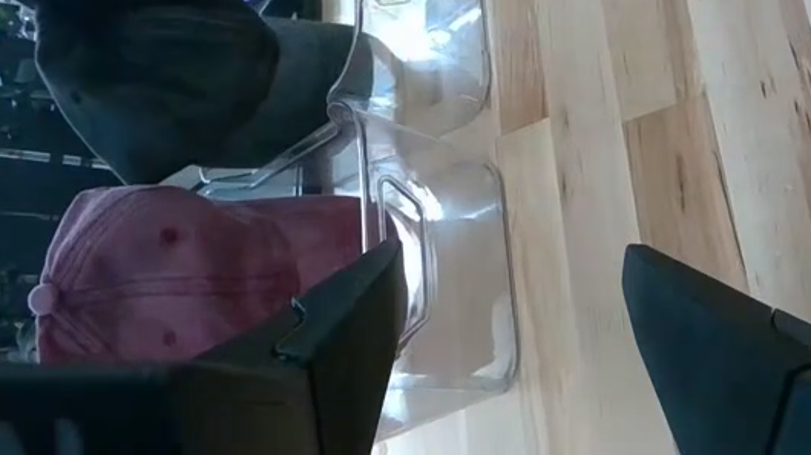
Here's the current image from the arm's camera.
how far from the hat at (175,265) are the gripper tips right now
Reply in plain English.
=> The separation between the fingertips and the hat at (175,265) measures 27.1 cm.
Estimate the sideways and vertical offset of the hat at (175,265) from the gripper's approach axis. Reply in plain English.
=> To center the hat at (175,265) on the tool axis, the gripper moves 19.4 cm left and 9.2 cm down.
